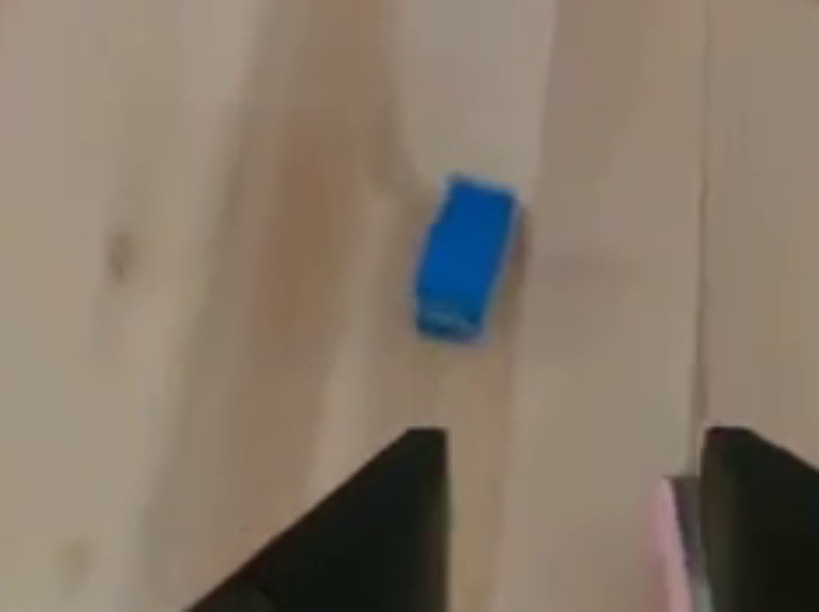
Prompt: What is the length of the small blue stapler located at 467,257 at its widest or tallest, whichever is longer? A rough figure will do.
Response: About 4 cm

